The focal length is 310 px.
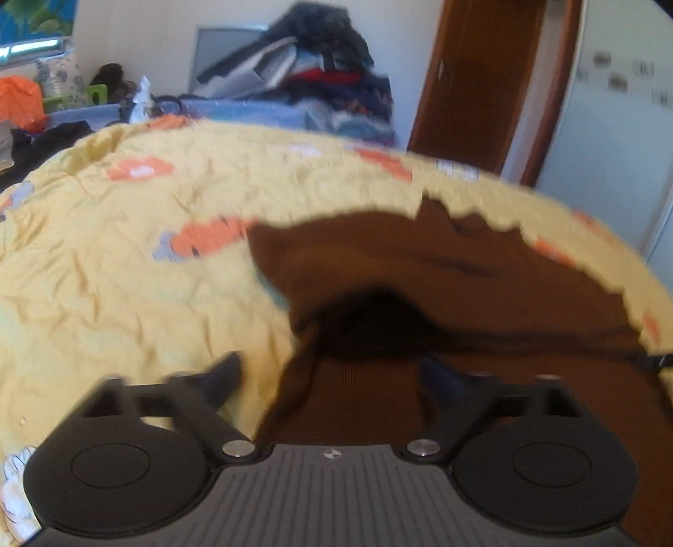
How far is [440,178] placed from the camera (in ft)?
1.67

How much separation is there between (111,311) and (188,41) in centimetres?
254.9

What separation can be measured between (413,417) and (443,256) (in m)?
0.17

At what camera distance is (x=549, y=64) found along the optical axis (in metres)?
1.56

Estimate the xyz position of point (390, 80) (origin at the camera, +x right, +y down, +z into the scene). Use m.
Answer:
(0.431, -1.452, 1.935)

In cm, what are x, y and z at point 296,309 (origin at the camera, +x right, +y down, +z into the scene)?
(-1.9, 1.6, 17.2)

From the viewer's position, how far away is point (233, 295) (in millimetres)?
196

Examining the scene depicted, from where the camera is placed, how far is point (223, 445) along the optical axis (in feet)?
0.20

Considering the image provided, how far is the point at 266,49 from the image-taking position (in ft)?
4.34

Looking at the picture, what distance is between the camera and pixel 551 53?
1.50m

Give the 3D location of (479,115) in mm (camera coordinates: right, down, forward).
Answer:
(1183, -1312, 2075)

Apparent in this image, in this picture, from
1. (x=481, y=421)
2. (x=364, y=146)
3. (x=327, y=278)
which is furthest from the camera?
(x=364, y=146)

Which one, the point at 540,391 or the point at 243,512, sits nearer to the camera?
the point at 243,512

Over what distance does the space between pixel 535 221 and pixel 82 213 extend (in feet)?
2.09

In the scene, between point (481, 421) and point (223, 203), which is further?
point (223, 203)

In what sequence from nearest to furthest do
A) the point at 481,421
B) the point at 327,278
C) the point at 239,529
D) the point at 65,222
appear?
the point at 239,529 < the point at 481,421 < the point at 327,278 < the point at 65,222

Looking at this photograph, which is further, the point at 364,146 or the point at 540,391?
the point at 364,146

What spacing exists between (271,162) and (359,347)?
1.033 ft

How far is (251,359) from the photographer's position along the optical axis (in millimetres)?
161

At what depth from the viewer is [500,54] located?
173.7cm

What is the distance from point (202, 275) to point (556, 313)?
30.3 cm

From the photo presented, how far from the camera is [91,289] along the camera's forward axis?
16.9cm

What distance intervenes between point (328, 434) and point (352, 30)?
2201 millimetres
